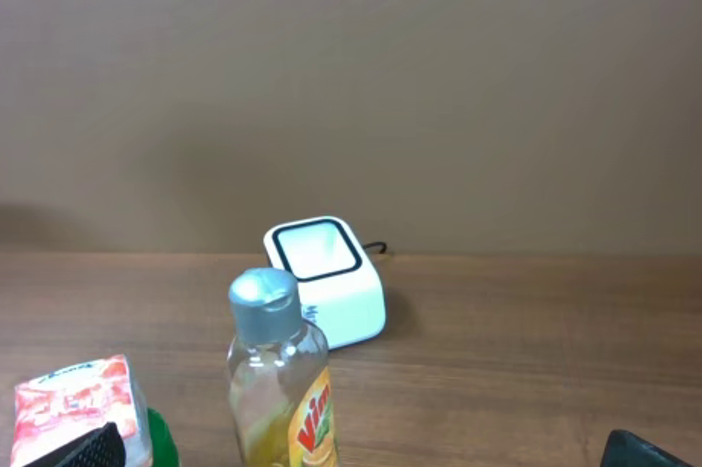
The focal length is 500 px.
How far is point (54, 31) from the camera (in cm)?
58.8
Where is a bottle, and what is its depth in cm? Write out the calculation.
Position in the image: (280, 396)
Edges: (232, 415), (332, 402)
Apparent span = √((332 − 232)² + (415 − 402)²) = 101 px
Physical span ≈ 4.8 cm
Distance = focal length × physical span / apparent span = 500 × 4.8 / 101 = 23.8 cm
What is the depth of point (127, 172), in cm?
65.9
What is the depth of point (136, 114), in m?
0.618
